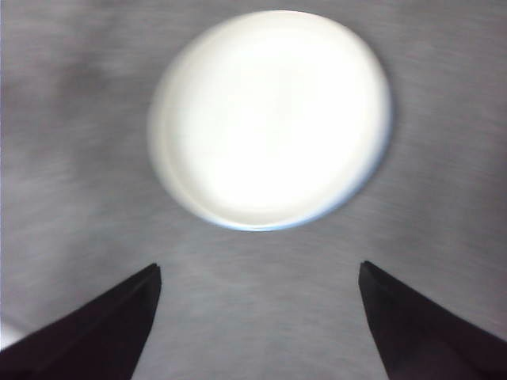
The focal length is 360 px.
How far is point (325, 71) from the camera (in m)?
0.339
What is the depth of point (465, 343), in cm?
7.3
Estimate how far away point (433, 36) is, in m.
0.329
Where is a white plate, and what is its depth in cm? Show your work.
Position in the image: (269, 119)
Opposite edges: (148, 120), (391, 120)
Apparent size = 391 − 148 = 243 px
Physical size ≈ 24.4 cm
Distance = focal length × physical size ÷ apparent size = 360 × 24.4 ÷ 243 = 36.1 cm
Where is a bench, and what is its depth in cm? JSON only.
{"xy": [71, 119], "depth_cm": 41.1}
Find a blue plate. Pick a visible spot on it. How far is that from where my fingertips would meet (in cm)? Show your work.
Where the fingertips would meet: pixel (262, 274), depth ≈ 12.3 cm
Blue plate: pixel (238, 226), depth ≈ 30.9 cm
Forward = object depth − fingertip depth = 30.9 − 12.3 = 18.6 cm
Right of the fingertips ≈ -2.0 cm
Down from the fingertips ≈ 0.3 cm
Straight-line distance = √(forward² + right² + down²) = √(18.6² + (-2.0)² + 0.3²) = 18.7 cm
